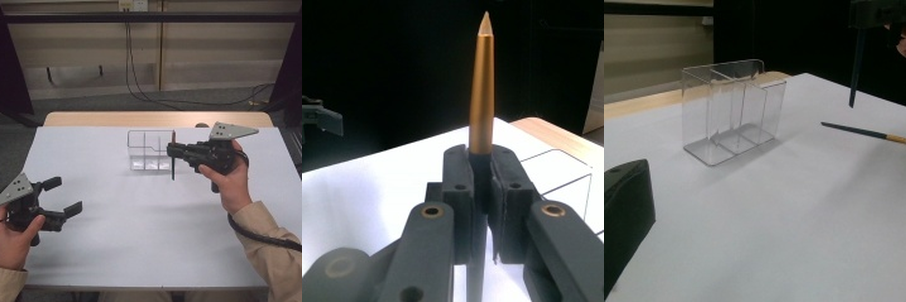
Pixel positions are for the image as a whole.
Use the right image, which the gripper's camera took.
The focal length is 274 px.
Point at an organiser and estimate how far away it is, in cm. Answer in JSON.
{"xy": [734, 107], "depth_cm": 30.5}
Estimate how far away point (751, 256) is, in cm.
22.5
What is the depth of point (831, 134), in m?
0.441
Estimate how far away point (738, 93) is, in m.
0.299
